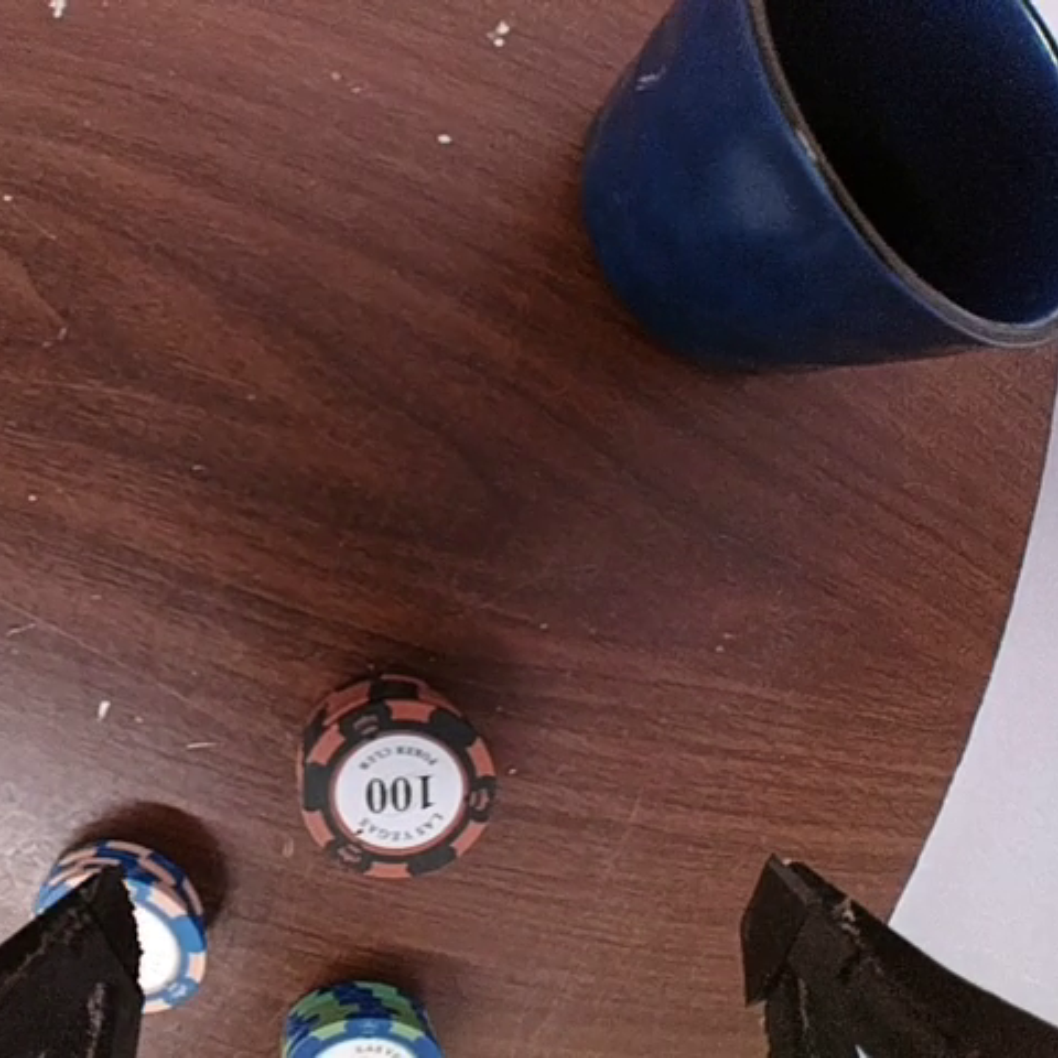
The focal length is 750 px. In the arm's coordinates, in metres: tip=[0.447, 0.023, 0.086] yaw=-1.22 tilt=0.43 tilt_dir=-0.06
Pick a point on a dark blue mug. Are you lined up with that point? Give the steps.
Dark blue mug: at (832, 181)
Going straight down, the gripper lands at: (401, 789)
Gap right in the image ≈ 0.050 m
Gap up in the image ≈ 0.100 m
Image right, in the arm's axes = (cos(yaw), sin(yaw)) = (cos(-1.22), sin(-1.22)) = (0.344, -0.939)
Image up, in the arm's axes = (-sin(yaw), cos(yaw)) = (0.939, 0.344)
Move = gap right × image right + gap up × image up = 0.050 × (0.344, -0.939) + 0.100 × (0.939, 0.344) = (0.111, -0.013) m
Target = tip + move = (0.447, 0.023) + (0.111, -0.013) = (0.558, 0.010) m
Length of the move = √(0.111² + (-0.013)²) = 0.112 m
Lined up (within 0.02 m)? 0.112 ≥ 0.02, so no
